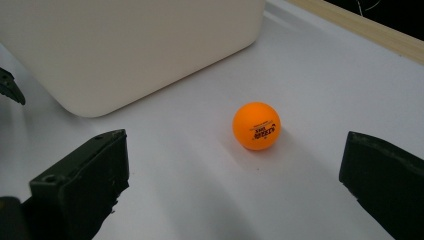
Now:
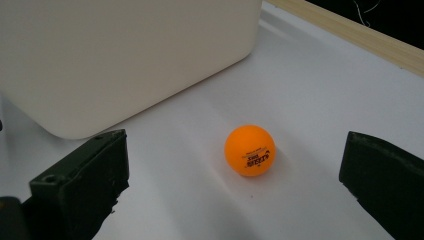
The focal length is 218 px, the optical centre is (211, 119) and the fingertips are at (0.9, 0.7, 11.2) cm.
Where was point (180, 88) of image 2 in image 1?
[188, 72]
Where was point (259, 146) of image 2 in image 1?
[266, 119]
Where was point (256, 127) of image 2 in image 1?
[263, 104]
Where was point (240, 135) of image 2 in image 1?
[248, 110]
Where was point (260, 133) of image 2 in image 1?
[266, 109]
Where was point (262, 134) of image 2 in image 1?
[268, 110]
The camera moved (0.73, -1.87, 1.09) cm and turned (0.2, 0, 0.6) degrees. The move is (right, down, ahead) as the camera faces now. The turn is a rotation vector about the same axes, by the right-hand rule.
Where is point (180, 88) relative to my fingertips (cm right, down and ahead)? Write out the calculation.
Match in image 1: (188, 72)
Lens distortion: small
Without the rotation = (188, 72) rotated by (-0.2, 0, -0.6) degrees = (188, 73)
Parallax in y = 73 - 88 = -15 px
Pixels from centre = 73 - 119 = -46 px
Depth = (focal length × move down - pixels from centre × move ahead) / parallax = (218 × (-1.87) - (-46) × 1.09) / (-15) = (-407.66 - (-50.14)) / (-15) = -357.52 / (-15) = 23.8 cm
Right of the camera = (x - centre x) × depth / focal length = (180 - 211) × 23.8 / 218 = -3.4 cm
Down from the camera = (y - centre y) × depth / focal length = (88 - 119) × 23.8 / 218 = -3.4 cm
From the fingertips = (right, down, depth) - fingertips = (-3.4, -3.4, 23.8) - (0.9, 0.7, 11.2) = (-4.3, -4.1, 12.6) cm
Would the fingertips close on that exact spot? no
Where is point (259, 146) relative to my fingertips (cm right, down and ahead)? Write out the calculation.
Match in image 1: (266, 119)
Lens distortion: small
Without the rotation = (266, 119) rotated by (-0.2, 0, -0.6) degrees = (266, 119)
Parallax in y = 119 - 146 = -27 px
Pixels from centre = 119 - 119 = 0 px
Depth = (focal length × move down - pixels from centre × move ahead) / parallax = (218 × (-1.87) - 0 × 1.09) / (-27) = (-407.66 - 0) / (-27) = -407.66 / (-27) = 15.1 cm
Right of the camera = (x - centre x) × depth / focal length = (259 - 211) × 15.1 / 218 = 3.3 cm
Down from the camera = (y - centre y) × depth / focal length = (146 - 119) × 15.1 / 218 = 1.9 cm
From the fingertips = (right, down, depth) - fingertips = (3.3, 1.9, 15.1) - (0.9, 0.7, 11.2) = (2.4, 1.2, 3.9) cm
Would the fingertips close on that exact spot? no
